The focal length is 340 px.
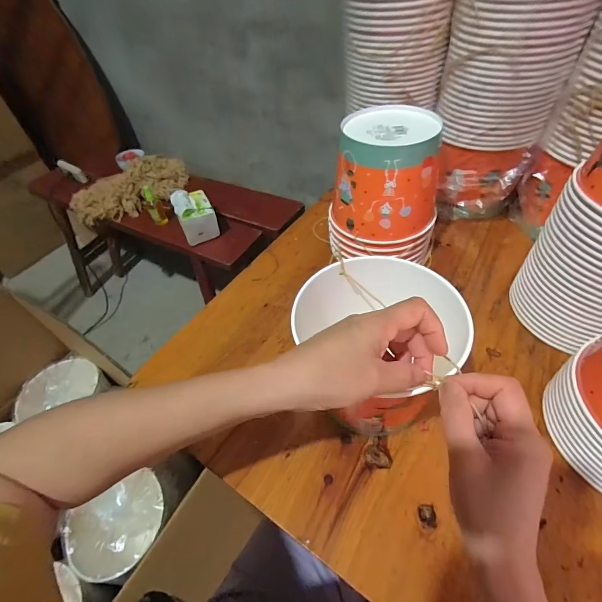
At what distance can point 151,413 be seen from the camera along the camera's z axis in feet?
0.711

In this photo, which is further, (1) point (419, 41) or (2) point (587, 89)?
(1) point (419, 41)

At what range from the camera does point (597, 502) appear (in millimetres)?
322

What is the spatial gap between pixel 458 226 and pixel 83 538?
32.60 inches

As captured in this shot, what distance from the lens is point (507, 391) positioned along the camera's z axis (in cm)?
24.0

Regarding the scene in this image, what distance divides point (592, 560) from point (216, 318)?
19.04 inches

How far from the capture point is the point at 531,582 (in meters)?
0.210

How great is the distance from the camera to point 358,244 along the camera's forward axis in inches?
20.07

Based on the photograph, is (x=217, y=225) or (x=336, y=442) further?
(x=217, y=225)

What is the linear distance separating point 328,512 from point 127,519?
1.441 feet

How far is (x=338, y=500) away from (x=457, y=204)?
1.644 ft

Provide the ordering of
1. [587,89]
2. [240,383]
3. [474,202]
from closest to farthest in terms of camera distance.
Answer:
[240,383], [587,89], [474,202]

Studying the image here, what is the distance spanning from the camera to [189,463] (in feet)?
2.157

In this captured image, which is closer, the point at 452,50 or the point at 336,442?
the point at 336,442

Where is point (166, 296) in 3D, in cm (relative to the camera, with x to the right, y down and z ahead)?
(-70.8, -2.2, 178.6)

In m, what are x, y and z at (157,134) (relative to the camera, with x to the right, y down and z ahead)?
(-0.625, -0.721, 1.477)

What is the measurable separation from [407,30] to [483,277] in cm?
36.8

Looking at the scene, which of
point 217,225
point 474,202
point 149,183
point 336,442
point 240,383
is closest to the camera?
point 240,383

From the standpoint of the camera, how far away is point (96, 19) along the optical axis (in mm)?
1234

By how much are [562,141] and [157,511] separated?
0.831 metres

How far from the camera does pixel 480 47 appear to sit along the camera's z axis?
441mm

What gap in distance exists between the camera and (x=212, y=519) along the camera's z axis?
56.2cm

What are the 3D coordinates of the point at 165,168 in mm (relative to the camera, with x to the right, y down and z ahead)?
(-456, -445, 1143)
